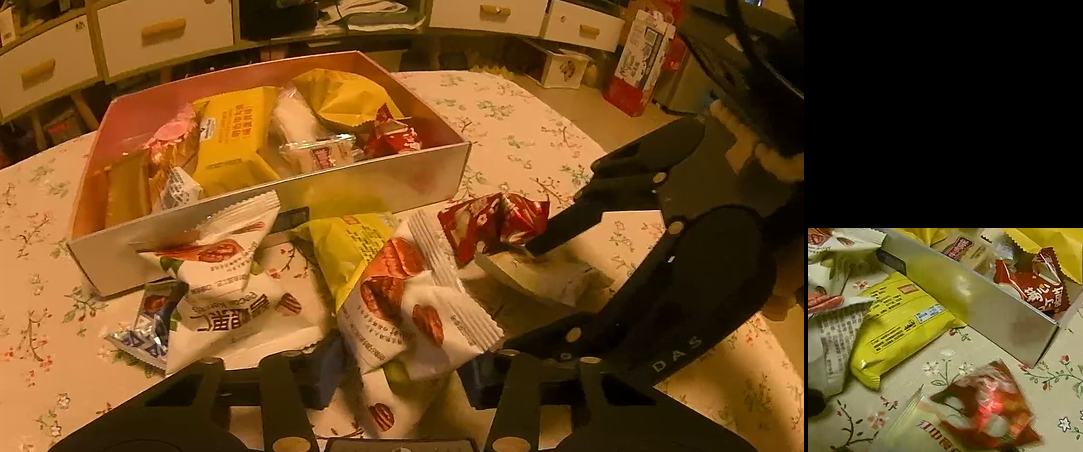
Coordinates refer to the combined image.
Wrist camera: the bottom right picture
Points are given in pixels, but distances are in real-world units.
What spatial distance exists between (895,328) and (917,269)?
0.173ft

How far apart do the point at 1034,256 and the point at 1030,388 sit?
0.333 ft

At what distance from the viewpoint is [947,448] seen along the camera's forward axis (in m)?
0.14

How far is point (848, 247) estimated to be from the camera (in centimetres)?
19.1

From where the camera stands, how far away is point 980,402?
0.14m

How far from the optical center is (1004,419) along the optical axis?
135 millimetres

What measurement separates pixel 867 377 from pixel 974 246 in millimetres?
118

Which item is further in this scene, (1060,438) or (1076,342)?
(1076,342)

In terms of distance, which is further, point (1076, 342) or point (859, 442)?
point (1076, 342)

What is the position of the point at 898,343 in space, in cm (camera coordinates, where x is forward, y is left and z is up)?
(16.9, 2.7, -0.2)

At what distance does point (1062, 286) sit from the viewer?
0.649ft

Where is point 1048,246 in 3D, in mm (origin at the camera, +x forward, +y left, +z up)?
(213, -77, 72)

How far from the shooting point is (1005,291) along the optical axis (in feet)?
0.54

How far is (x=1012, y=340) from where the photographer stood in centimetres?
18.6

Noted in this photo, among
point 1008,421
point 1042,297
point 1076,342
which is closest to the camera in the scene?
point 1008,421

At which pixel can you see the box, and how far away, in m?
(969, 299), 0.190 m

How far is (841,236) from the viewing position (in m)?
0.20

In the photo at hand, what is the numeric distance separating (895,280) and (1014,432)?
0.12 m
